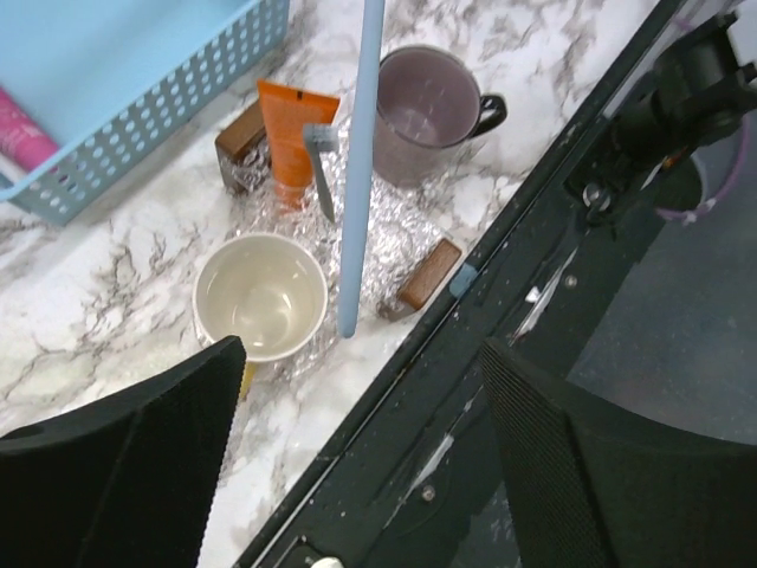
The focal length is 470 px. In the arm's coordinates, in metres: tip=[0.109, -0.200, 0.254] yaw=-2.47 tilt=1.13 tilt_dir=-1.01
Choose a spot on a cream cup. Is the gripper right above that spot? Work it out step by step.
Cream cup: pixel (261, 290)
Spot straight below the gripper: (309, 382)
Gap right in the image ≈ -0.042 m
Gap up in the image ≈ 0.071 m
Image right, in the arm's axes = (cos(yaw), sin(yaw)) = (cos(-2.47), sin(-2.47)) = (-0.783, -0.622)
Image up, in the arm's axes = (-sin(yaw), cos(yaw)) = (0.622, -0.783)
Move = gap right × image right + gap up × image up = -0.042 × (-0.783, -0.622) + 0.071 × (0.622, -0.783) = (0.077, -0.029) m
New position = tip + move = (0.109, -0.200) + (0.077, -0.029) = (0.186, -0.229) m
Distance to move = √(0.077² + (-0.029)²) = 0.082 m
Lined up (within 0.02 m)? 0.082 ≥ 0.02, so no
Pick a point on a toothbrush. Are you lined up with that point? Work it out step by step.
Toothbrush: pixel (363, 115)
Spot straight below the gripper: (309, 382)
Gap right in the image ≈ -0.002 m
Gap up in the image ≈ 0.076 m
Image right, in the arm's axes = (cos(yaw), sin(yaw)) = (cos(-2.47), sin(-2.47)) = (-0.783, -0.622)
Image up, in the arm's axes = (-sin(yaw), cos(yaw)) = (0.622, -0.783)
Move = gap right × image right + gap up × image up = -0.002 × (-0.783, -0.622) + 0.076 × (0.622, -0.783) = (0.049, -0.058) m
New position = tip + move = (0.109, -0.200) + (0.049, -0.058) = (0.158, -0.258) m
Distance to move = √(0.049² + (-0.058)²) = 0.076 m
Lined up (within 0.02 m)? 0.076 ≥ 0.02, so no
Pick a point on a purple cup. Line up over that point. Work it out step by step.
Purple cup: pixel (432, 107)
Spot straight below the gripper: (309, 382)
Gap right in the image ≈ 0.100 m
Gap up in the image ≈ 0.246 m
Image right, in the arm's axes = (cos(yaw), sin(yaw)) = (cos(-2.47), sin(-2.47)) = (-0.783, -0.622)
Image up, in the arm's axes = (-sin(yaw), cos(yaw)) = (0.622, -0.783)
Move = gap right × image right + gap up × image up = 0.100 × (-0.783, -0.622) + 0.246 × (0.622, -0.783) = (0.075, -0.255) m
New position = tip + move = (0.109, -0.200) + (0.075, -0.255) = (0.184, -0.455) m
Distance to move = √(0.075² + (-0.255)²) = 0.266 m
Lined up to begin with (within 0.02 m)? 0.266 ≥ 0.02, so no
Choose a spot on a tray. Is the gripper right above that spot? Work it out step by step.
Tray: pixel (111, 73)
Spot straight below the gripper: (309, 382)
Gap right in the image ≈ -0.179 m
Gap up in the image ≈ 0.259 m
Image right, in the arm's axes = (cos(yaw), sin(yaw)) = (cos(-2.47), sin(-2.47)) = (-0.783, -0.622)
Image up, in the arm's axes = (-sin(yaw), cos(yaw)) = (0.622, -0.783)
Move = gap right × image right + gap up × image up = -0.179 × (-0.783, -0.622) + 0.259 × (0.622, -0.783) = (0.301, -0.091) m
New position = tip + move = (0.109, -0.200) + (0.301, -0.091) = (0.410, -0.291) m
Distance to move = √(0.301² + (-0.091)²) = 0.314 m
Lined up (within 0.02 m)? 0.314 ≥ 0.02, so no
